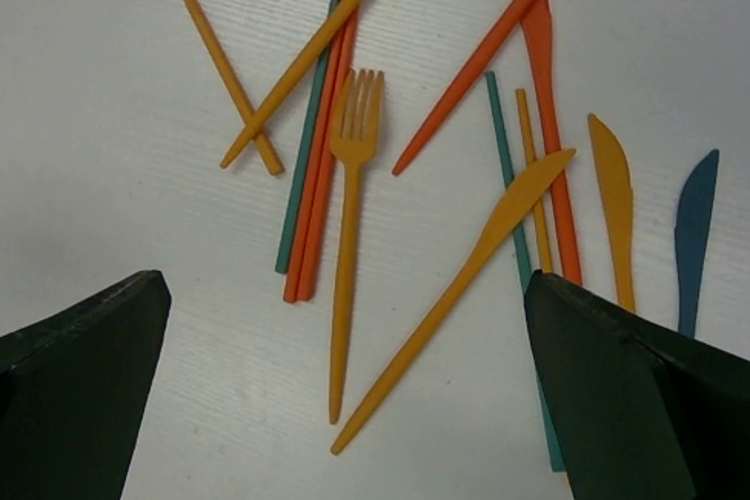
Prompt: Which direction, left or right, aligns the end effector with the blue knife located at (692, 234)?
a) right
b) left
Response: a

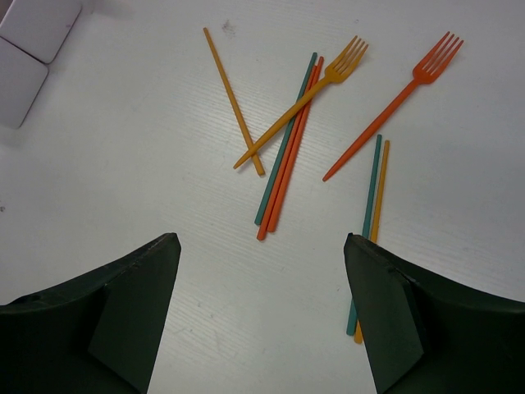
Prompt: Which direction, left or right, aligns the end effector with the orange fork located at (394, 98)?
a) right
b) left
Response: a

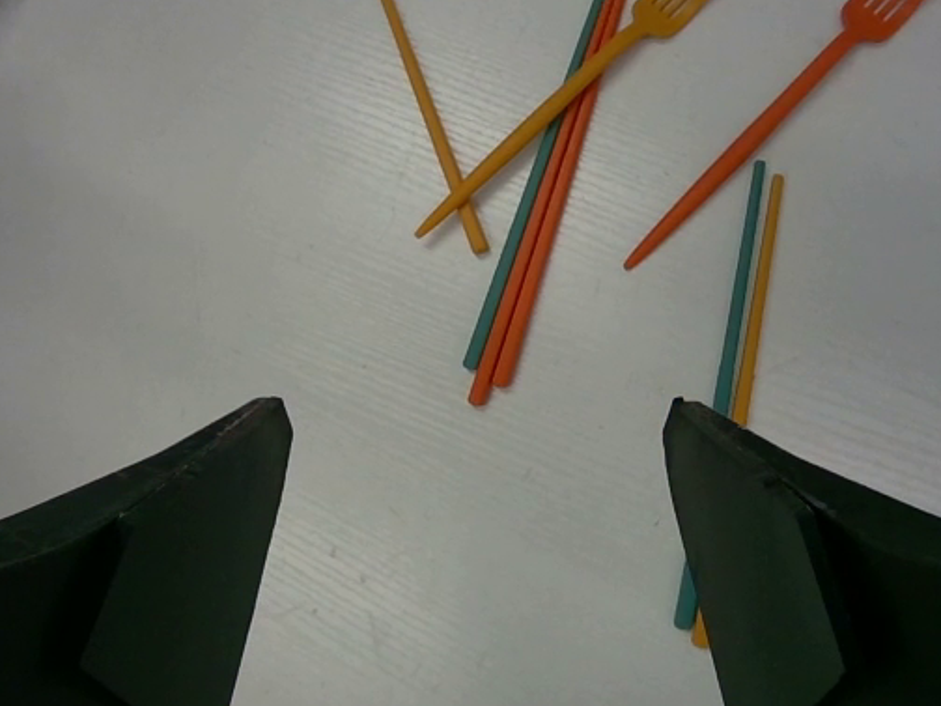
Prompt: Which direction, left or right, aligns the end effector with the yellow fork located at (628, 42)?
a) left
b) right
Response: b

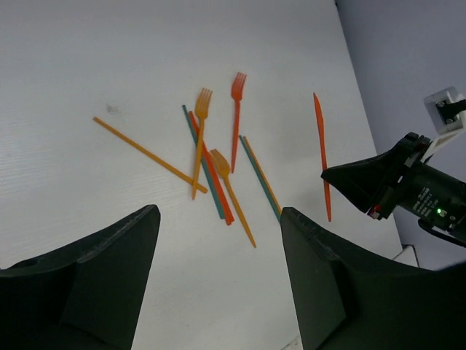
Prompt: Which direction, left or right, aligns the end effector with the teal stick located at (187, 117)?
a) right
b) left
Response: b

